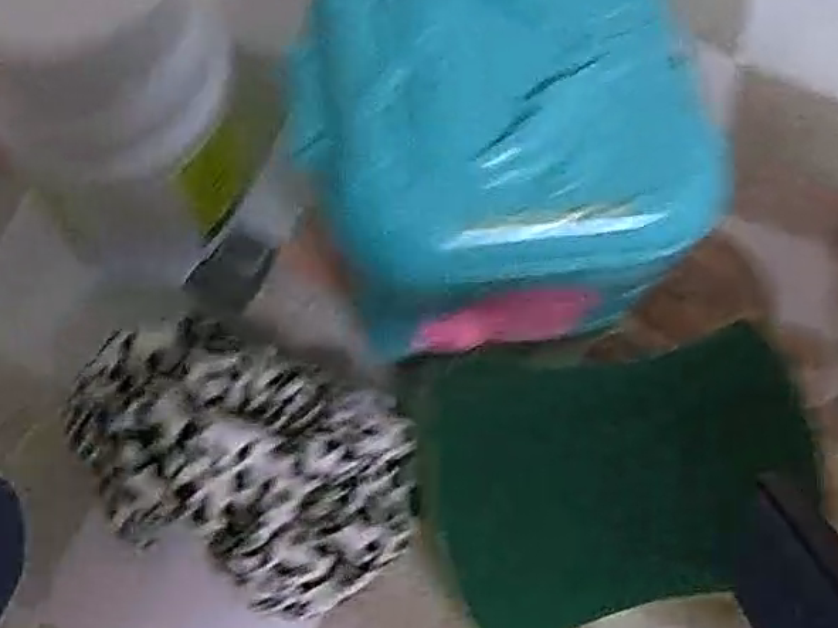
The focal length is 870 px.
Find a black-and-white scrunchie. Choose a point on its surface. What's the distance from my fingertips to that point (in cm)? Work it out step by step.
Where the fingertips would meet: at (366, 463), depth: about 13.1 cm
Black-and-white scrunchie: at (253, 461), depth: about 18.9 cm
Forward = object depth - fingertip depth = 18.9 - 13.1 = 5.8 cm
Right of the fingertips: about -2.5 cm
Down from the fingertips: about 1.5 cm
Distance = sqrt(forward^2 + right^2 + down^2) = sqrt(5.8^2 + (-2.5)^2 + 1.5^2) = 6.5 cm
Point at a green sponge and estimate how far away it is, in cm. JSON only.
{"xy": [604, 491], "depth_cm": 19.2}
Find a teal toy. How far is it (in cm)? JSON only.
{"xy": [499, 145], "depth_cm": 16.2}
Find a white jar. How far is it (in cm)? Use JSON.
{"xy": [102, 70], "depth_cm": 16.3}
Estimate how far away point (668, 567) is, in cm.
18.3
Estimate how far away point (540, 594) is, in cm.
18.1
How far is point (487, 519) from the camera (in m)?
0.19
